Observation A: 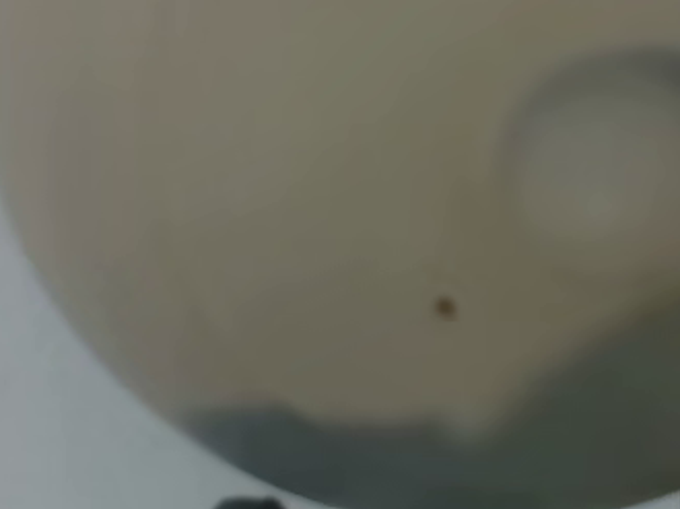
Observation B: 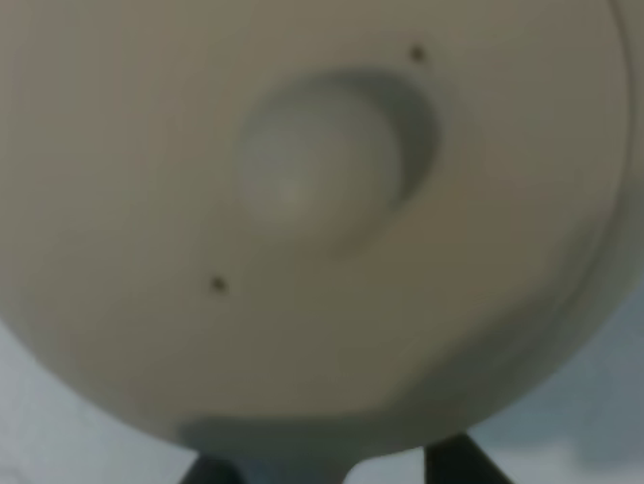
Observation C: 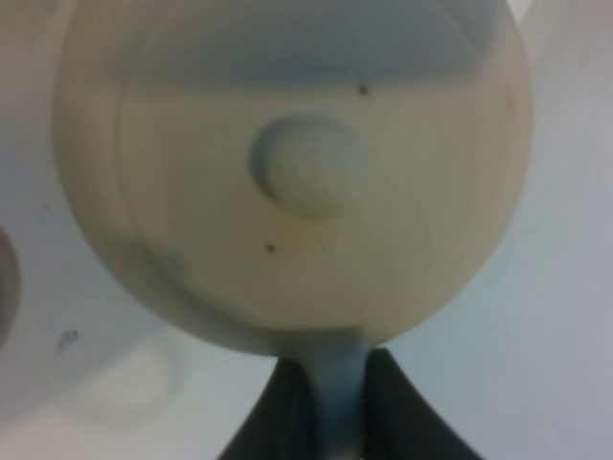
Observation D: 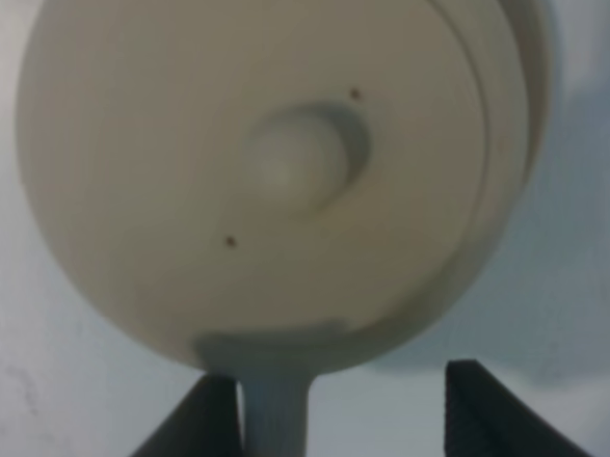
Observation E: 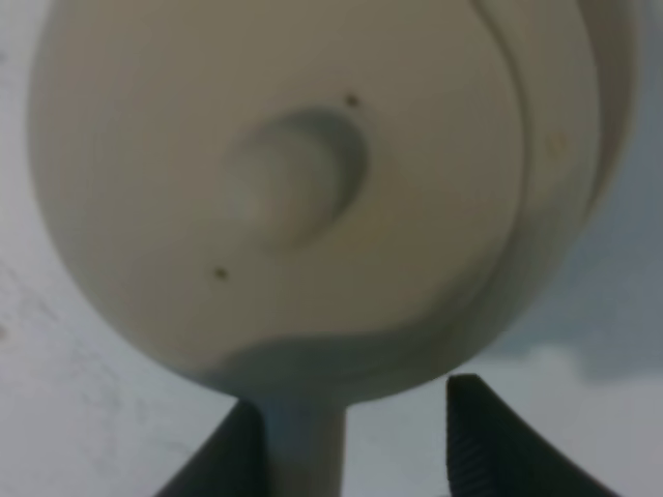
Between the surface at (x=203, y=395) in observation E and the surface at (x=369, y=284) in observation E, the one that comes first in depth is the surface at (x=369, y=284) in observation E.
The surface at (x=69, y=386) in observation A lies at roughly 17.0 centimeters from the camera.
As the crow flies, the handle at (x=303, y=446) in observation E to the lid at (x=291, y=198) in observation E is 4.2 centimeters.
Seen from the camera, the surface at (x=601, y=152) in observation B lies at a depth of 8.4 centimeters.
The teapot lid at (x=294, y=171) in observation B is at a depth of 7.9 centimeters.
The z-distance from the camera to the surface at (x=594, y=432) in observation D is 19.2 centimeters.
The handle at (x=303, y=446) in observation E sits 10.6 centimeters from the camera.
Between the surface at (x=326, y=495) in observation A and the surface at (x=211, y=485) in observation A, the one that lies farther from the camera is the surface at (x=211, y=485) in observation A.
